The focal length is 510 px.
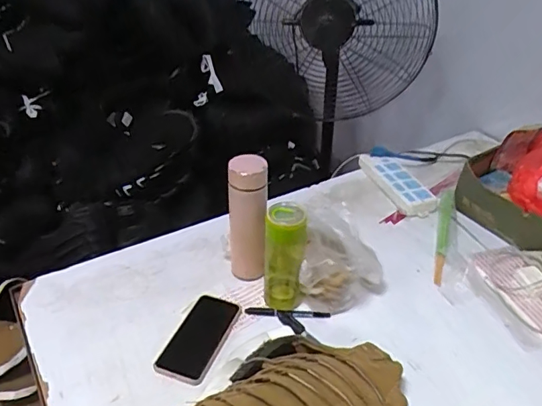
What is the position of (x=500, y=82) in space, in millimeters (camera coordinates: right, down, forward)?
(723, -380, 1612)

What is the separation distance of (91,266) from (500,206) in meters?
0.813

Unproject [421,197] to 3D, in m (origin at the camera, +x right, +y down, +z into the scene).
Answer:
(0.347, -0.013, 1.179)

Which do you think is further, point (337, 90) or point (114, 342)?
point (337, 90)

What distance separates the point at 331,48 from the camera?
1.473 metres

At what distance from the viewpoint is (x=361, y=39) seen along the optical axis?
1.442 metres

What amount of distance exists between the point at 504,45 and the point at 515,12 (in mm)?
101

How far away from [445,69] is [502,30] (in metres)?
0.190

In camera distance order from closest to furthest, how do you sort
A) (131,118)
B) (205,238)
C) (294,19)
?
1. (205,238)
2. (294,19)
3. (131,118)

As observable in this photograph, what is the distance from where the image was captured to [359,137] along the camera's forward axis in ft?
5.503

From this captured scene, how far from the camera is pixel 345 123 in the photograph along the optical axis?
1.652 m

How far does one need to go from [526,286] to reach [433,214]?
264 mm

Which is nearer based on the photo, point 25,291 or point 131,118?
point 25,291

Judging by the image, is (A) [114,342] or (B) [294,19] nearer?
(A) [114,342]

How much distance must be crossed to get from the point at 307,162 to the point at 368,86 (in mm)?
579

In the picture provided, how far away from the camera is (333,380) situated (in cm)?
60.6

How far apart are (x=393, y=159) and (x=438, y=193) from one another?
0.466 feet

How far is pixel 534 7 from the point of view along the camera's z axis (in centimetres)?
148.5

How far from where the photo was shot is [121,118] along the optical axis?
1.845m

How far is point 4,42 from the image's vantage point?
5.159 ft

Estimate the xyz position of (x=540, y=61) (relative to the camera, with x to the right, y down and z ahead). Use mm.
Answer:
(842, -444, 1598)

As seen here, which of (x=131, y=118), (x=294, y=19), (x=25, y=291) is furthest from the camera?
(x=131, y=118)

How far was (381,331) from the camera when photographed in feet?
2.886
